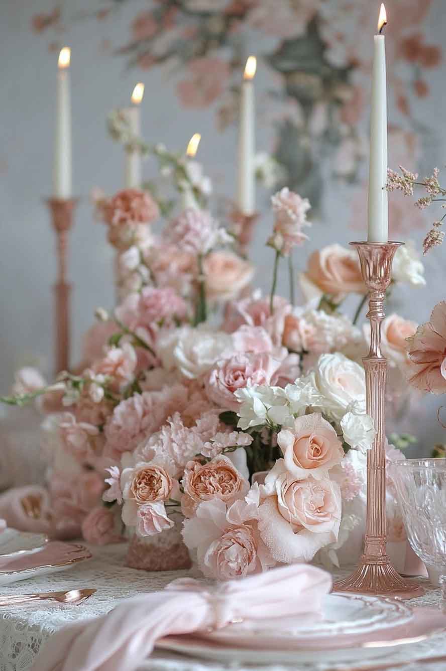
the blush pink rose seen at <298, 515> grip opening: 0.08 m
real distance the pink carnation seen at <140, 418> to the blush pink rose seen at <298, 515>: 0.28 m
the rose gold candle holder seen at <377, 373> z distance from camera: 1.41 m
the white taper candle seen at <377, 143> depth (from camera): 1.39 m
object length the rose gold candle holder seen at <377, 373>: 0.36 m
